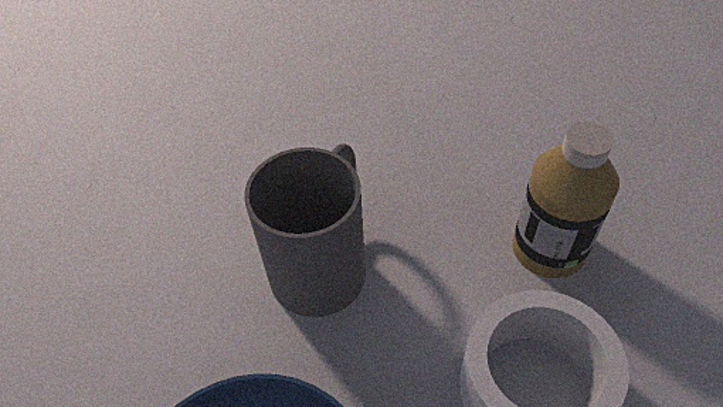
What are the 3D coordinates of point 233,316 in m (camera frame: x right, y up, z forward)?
(-0.097, -0.087, 0.475)

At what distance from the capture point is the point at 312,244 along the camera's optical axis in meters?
0.397

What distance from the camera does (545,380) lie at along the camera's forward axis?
43.3cm

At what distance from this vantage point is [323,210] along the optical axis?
1.597ft

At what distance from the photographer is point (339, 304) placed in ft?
1.529

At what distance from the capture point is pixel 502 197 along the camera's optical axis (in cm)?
53.6

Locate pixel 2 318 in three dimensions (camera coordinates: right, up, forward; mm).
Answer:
(-273, -88, 482)

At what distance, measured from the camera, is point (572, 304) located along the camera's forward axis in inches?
16.40

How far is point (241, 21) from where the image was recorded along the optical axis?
700mm

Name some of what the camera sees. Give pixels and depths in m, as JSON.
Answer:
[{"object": "bottle", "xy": [566, 202], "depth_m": 0.417}, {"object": "mug", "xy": [305, 206], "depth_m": 0.483}]

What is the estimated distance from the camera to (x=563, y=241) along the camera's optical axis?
0.446m
